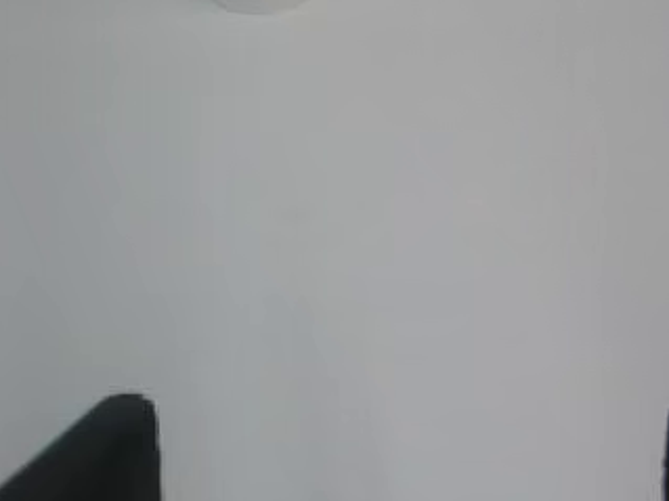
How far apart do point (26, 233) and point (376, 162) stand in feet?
0.505

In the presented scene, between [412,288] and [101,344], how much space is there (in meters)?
0.125

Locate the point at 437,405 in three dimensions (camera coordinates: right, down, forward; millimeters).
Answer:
(39, 58, 390)

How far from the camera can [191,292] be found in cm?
42.7

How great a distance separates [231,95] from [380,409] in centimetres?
18.2

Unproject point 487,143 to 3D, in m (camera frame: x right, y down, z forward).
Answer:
(0.070, -0.049, 0.467)

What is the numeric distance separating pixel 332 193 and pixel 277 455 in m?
0.124

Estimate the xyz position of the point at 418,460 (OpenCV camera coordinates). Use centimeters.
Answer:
(3.1, 7.6, 37.8)

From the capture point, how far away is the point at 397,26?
515 millimetres

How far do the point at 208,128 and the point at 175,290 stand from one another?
9.0cm

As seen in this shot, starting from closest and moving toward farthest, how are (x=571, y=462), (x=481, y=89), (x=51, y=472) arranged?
(x=51, y=472) < (x=571, y=462) < (x=481, y=89)

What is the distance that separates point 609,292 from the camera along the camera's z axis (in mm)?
415

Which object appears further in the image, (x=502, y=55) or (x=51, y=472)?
(x=502, y=55)

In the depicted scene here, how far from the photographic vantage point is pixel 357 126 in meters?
0.477

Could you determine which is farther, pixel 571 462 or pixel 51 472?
pixel 571 462

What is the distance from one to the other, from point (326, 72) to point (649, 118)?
155mm

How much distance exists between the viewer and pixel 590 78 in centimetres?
48.6

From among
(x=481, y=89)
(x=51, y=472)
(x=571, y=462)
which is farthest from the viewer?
(x=481, y=89)

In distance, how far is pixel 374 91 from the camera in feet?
1.608

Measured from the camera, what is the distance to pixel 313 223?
44.5 centimetres

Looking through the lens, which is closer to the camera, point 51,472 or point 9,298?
point 51,472

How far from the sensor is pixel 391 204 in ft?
1.474

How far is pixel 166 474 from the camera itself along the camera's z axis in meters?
0.380
